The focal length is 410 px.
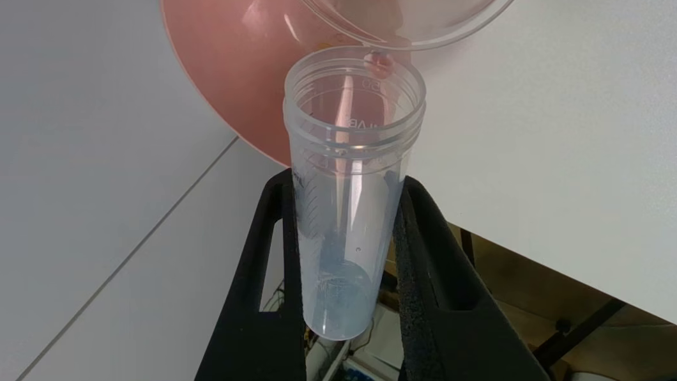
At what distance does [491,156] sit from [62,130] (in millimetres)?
295

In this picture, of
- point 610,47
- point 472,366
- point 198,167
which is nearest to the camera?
point 472,366

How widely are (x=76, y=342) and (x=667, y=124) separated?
452mm

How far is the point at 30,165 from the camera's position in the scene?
0.26m

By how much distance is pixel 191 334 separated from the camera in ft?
1.73

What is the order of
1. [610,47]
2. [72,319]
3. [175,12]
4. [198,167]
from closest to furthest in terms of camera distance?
[610,47] < [175,12] < [72,319] < [198,167]

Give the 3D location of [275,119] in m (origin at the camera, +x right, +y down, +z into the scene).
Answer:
(-0.045, -0.051, 0.292)

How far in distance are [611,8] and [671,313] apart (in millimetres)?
248

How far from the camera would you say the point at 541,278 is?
154.0 centimetres

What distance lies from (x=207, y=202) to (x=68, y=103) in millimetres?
201

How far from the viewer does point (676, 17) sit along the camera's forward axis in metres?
0.18

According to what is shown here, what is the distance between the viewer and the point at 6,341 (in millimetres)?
288

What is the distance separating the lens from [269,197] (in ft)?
0.38

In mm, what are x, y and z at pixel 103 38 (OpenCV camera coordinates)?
(-160, -103, 269)

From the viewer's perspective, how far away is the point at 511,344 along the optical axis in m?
0.07

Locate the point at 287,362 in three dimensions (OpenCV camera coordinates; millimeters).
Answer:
(-9, 29, 69)

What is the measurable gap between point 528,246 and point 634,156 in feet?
0.41

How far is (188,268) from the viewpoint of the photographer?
0.46 meters

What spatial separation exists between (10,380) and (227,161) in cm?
27.3

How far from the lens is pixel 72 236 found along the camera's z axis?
30.7 cm

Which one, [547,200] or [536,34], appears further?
[547,200]

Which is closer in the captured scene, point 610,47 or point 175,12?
point 610,47

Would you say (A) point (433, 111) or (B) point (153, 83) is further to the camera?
(B) point (153, 83)
